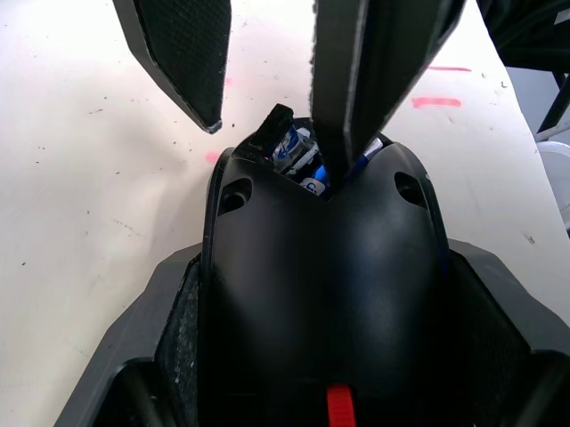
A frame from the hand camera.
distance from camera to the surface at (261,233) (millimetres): 78
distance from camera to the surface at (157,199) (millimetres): 108
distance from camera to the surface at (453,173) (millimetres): 120
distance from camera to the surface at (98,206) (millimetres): 105
